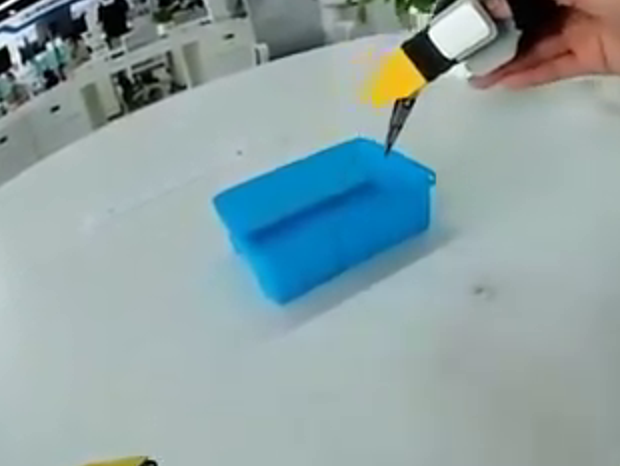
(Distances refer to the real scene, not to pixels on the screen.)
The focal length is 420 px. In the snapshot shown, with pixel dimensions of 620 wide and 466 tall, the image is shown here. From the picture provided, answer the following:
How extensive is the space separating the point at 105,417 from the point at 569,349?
1.108ft

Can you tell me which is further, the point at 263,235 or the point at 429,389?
the point at 263,235

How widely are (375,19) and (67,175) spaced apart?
2099 millimetres

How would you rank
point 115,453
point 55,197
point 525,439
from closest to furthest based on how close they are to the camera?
point 525,439
point 115,453
point 55,197

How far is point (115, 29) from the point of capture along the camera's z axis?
4.062 metres

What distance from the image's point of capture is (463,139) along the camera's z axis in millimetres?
505

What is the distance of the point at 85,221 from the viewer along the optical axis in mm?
548

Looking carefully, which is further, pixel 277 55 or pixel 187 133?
pixel 277 55

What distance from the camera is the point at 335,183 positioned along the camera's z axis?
0.432 meters

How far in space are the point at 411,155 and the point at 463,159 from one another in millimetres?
63

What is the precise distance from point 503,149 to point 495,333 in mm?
291

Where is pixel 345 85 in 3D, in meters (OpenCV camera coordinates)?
(0.059, -0.287, 0.784)

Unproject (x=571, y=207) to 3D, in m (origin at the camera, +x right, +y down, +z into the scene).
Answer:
(0.250, -0.029, 0.352)

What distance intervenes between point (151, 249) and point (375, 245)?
0.820 ft

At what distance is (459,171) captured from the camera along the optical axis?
1.450 feet

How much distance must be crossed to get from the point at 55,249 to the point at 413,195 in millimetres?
472

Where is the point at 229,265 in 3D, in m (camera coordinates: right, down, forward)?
(-0.075, 0.029, 0.386)

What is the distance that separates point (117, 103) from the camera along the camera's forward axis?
372.2 centimetres

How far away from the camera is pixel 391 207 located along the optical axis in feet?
1.097

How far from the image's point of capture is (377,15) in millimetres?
2255

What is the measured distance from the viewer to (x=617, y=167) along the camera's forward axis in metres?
0.395

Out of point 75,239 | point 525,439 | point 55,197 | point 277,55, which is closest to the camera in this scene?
point 525,439

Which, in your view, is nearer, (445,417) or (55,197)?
(445,417)
